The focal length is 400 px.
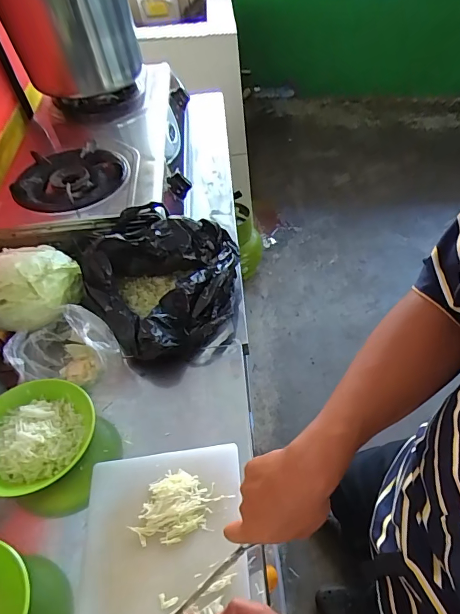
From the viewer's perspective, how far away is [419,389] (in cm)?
36.4

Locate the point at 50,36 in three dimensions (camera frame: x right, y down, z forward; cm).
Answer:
(-35.8, -53.8, 99.8)

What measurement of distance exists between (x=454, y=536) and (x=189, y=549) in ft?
1.082

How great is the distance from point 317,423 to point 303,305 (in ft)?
4.739

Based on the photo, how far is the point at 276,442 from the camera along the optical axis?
1354mm

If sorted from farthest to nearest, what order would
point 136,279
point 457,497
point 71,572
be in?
point 136,279
point 71,572
point 457,497

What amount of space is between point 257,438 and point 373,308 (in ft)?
2.566

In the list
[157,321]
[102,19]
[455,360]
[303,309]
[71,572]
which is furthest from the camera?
[303,309]

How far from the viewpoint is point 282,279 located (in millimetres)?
1893

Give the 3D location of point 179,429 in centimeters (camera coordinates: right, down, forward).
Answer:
(-7.6, 18.9, 60.2)

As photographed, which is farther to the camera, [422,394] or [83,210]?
[83,210]

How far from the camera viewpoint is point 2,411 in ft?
1.983

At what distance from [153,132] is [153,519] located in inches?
39.24

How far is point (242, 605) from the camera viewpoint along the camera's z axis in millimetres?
404

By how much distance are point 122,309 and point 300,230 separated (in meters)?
1.547

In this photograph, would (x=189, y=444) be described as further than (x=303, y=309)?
No

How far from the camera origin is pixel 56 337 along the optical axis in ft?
2.309

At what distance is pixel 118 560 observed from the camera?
478mm

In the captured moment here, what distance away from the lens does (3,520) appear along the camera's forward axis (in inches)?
24.13

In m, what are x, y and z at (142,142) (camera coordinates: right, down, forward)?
(-0.218, -0.411, 1.179)

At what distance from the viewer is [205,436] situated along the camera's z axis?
1.923 feet

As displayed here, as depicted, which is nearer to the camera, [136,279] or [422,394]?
[422,394]

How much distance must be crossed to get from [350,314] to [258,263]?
478mm
